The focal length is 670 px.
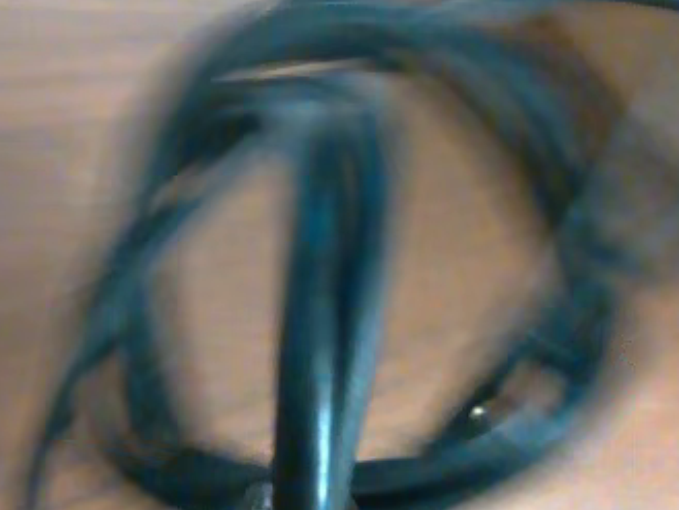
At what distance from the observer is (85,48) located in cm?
51.4

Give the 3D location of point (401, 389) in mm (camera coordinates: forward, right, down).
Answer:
(453, 41, 91)

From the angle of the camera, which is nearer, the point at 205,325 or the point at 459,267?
the point at 205,325

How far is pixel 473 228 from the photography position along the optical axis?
0.586 meters

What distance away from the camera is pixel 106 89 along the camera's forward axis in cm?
49.8

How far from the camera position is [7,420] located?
0.336 metres

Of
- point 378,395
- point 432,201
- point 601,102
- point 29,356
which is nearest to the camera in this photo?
point 29,356

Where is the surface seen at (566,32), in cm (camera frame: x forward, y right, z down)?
(93.3, 30.7, -30.2)

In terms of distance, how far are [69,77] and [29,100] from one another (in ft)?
0.127

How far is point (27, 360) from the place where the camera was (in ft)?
1.176

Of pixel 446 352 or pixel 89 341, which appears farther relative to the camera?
pixel 446 352

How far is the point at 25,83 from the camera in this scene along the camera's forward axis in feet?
1.540

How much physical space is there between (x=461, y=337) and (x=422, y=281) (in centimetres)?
5.2

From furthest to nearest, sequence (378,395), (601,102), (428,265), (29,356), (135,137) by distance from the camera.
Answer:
1. (601,102)
2. (428,265)
3. (135,137)
4. (378,395)
5. (29,356)

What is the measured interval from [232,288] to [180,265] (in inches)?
1.45

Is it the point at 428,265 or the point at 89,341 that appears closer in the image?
the point at 89,341

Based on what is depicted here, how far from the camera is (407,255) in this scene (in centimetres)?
53.2

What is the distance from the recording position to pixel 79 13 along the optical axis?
0.531m

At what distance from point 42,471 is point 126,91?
293mm

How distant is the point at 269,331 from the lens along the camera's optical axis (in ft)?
1.433

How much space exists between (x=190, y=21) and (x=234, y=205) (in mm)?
202

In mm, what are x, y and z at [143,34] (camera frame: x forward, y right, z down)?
(549, -161, -181)

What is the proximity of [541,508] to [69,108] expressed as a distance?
0.428 m
